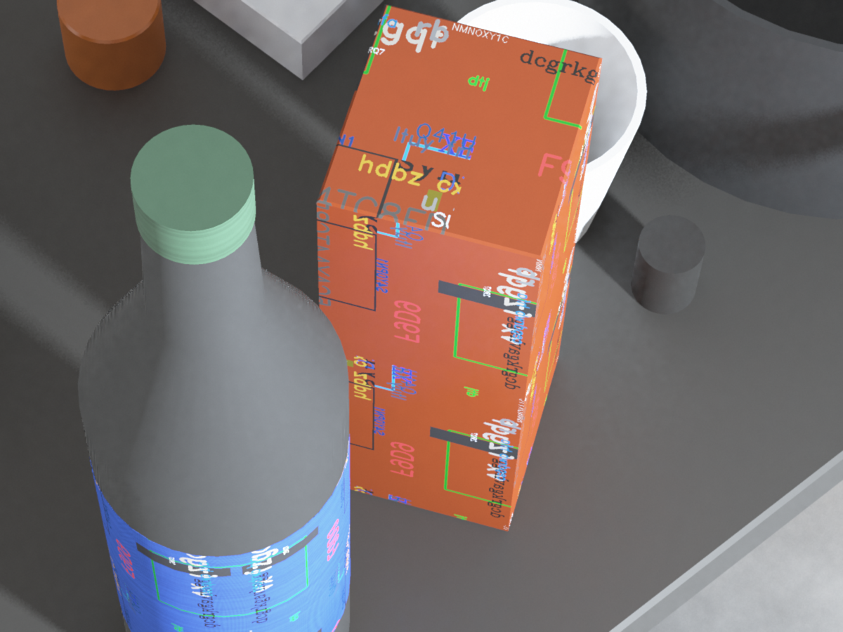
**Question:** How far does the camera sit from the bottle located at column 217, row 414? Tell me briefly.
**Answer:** Close to 29.1 inches.

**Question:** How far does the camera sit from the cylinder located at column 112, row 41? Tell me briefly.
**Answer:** Close to 39.7 inches.

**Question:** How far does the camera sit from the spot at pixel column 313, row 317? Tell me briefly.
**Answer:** Close to 30.3 inches.

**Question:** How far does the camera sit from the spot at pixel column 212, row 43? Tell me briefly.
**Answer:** Close to 41.3 inches.

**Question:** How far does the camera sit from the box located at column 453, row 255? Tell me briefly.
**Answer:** Close to 31.3 inches.

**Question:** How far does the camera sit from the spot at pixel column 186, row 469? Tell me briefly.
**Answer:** Close to 29.6 inches.

